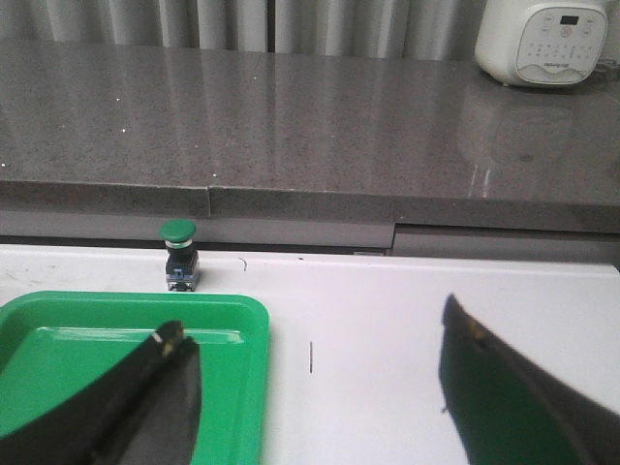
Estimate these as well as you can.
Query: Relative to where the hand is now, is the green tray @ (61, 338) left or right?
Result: left
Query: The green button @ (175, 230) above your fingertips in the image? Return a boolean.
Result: true
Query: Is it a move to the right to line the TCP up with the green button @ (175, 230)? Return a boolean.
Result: false
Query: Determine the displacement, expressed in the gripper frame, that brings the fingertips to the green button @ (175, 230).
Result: 14.6 cm left, 11.7 cm down and 37.6 cm forward
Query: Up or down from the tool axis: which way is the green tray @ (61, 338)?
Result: down
